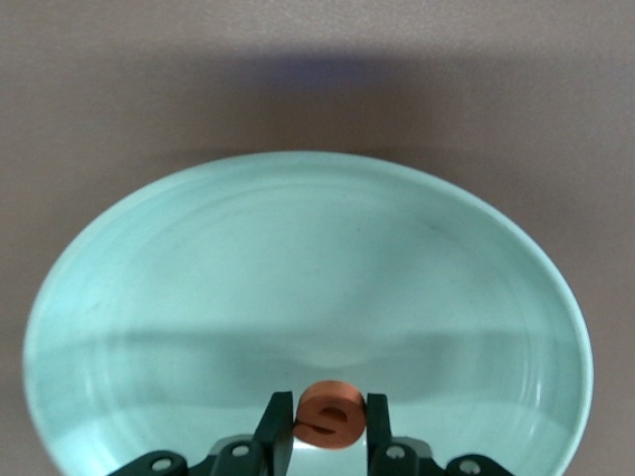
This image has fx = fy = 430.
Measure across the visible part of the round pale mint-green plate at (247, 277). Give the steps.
True size: about 17.4 cm
Opposite edges: (31, 317), (584, 325)
Size in pixels = sqrt((584 - 31)^2 + (325 - 317)^2) = 553 px
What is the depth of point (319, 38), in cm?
12.6
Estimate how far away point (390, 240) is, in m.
0.147
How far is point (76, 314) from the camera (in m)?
0.143
